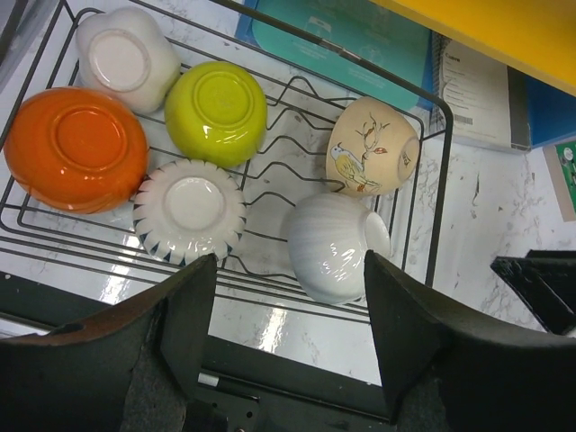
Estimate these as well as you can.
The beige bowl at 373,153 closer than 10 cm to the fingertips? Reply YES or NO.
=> NO.
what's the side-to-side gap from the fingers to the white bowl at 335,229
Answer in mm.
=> Close to 40 mm to the right.
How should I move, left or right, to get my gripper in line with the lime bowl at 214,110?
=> The lime bowl at 214,110? left.
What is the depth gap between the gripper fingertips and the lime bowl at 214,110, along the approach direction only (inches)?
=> 8.5 in more.
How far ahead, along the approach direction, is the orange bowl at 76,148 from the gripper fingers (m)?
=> The orange bowl at 76,148: 0.140 m.
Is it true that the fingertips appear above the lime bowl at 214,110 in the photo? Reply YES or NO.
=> NO.
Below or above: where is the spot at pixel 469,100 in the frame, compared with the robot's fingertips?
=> The spot at pixel 469,100 appears above the robot's fingertips in the frame.
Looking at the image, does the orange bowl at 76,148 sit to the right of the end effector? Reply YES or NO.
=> NO.
